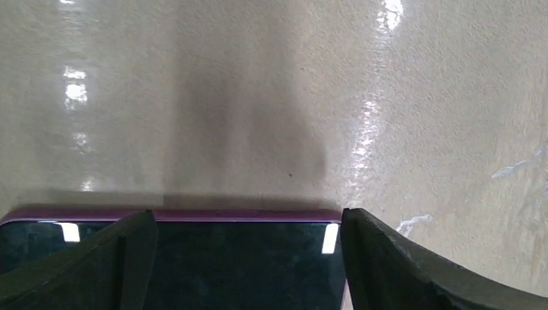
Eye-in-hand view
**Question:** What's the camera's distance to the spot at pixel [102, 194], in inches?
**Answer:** Around 6.4 in.

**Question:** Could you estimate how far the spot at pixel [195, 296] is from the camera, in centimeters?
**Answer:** Around 17.8 cm.

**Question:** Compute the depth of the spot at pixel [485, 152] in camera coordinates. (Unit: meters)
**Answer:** Around 0.173 m.

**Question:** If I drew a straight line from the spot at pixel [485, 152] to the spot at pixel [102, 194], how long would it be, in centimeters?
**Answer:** Around 16.3 cm.

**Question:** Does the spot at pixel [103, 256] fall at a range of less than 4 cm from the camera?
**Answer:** No.

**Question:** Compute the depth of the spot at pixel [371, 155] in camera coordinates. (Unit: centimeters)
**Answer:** Around 16.8 cm.

